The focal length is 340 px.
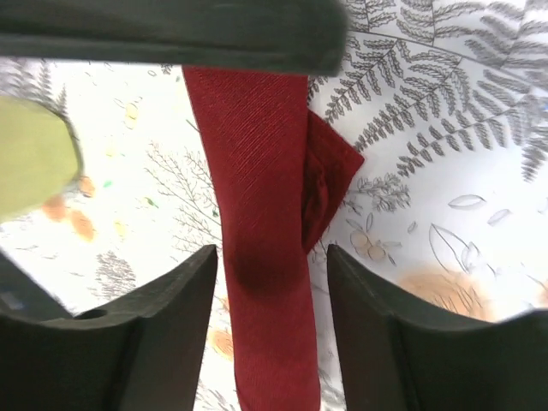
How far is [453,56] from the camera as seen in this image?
122 millimetres

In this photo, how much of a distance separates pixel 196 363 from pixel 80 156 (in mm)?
188

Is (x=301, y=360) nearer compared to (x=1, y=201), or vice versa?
(x=301, y=360)

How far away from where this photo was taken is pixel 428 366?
54 mm

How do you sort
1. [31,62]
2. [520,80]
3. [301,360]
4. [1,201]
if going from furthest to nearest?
[31,62], [1,201], [301,360], [520,80]

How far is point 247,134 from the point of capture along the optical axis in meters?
0.138

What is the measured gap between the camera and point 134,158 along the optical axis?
0.213m

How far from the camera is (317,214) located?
0.161m

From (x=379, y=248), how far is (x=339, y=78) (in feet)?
0.264

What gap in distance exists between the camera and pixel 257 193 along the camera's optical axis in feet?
0.473

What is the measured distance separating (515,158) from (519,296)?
60 millimetres

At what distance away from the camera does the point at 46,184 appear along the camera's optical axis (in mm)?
216

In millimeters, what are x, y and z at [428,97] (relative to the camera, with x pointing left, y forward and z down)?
(-60, 131, -44)

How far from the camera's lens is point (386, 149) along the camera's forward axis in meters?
0.144

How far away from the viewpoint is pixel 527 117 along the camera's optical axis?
0.119 metres

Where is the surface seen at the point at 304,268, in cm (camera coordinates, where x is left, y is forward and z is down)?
(-1.4, 16.1, 2.8)

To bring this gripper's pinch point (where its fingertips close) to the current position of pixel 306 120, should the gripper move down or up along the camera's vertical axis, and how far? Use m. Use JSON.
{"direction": "up", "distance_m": 0.058}

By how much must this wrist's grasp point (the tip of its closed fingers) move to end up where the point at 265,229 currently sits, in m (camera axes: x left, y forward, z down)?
(0.003, -0.001, -0.010)

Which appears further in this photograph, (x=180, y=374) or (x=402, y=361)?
(x=180, y=374)

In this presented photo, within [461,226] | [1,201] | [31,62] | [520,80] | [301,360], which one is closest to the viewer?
[520,80]

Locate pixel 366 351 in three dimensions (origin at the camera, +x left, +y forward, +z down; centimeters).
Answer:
(-2.4, 8.6, 3.6)

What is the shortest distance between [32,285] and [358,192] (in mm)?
353

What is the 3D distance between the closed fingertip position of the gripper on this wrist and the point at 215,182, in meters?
0.041

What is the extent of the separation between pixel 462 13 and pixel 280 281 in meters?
0.126

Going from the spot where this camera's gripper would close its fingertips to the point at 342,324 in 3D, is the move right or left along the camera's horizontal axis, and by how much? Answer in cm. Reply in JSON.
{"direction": "right", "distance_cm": 2.5}

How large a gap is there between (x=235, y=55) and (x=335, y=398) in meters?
0.212

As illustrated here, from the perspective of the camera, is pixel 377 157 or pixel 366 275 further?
pixel 377 157
